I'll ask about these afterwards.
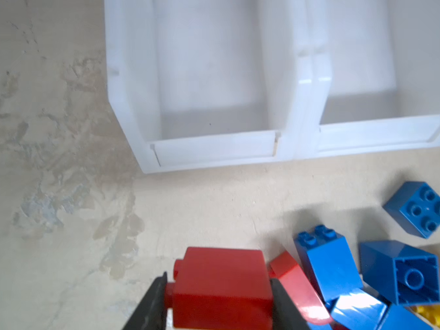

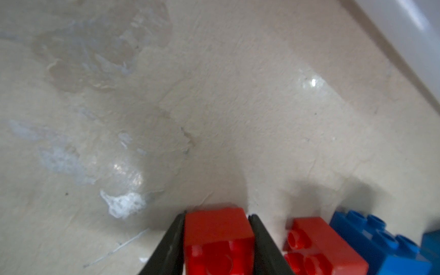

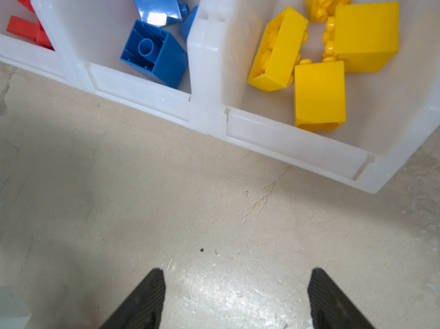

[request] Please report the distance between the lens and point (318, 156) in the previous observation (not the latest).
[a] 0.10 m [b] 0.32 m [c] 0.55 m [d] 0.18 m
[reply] [a] 0.10 m
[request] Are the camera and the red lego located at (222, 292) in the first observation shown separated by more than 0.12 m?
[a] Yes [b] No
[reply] [b] No
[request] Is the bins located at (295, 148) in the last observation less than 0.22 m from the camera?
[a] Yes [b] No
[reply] [a] Yes
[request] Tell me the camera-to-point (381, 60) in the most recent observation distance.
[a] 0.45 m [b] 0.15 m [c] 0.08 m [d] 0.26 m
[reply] [b] 0.15 m
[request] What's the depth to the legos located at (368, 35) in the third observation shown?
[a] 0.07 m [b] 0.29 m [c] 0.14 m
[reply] [c] 0.14 m
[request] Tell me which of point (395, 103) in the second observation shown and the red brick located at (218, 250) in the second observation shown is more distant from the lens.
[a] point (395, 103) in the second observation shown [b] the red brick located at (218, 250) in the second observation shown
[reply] [a] point (395, 103) in the second observation shown
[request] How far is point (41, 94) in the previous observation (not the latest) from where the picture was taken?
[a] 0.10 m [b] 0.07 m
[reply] [b] 0.07 m
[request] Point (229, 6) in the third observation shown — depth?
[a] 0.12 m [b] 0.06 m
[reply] [a] 0.12 m
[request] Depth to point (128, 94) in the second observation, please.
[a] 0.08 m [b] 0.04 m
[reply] [a] 0.08 m
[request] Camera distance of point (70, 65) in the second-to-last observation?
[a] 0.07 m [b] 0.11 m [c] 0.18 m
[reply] [a] 0.07 m
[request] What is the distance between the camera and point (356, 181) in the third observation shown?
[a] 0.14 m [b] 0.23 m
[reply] [a] 0.14 m
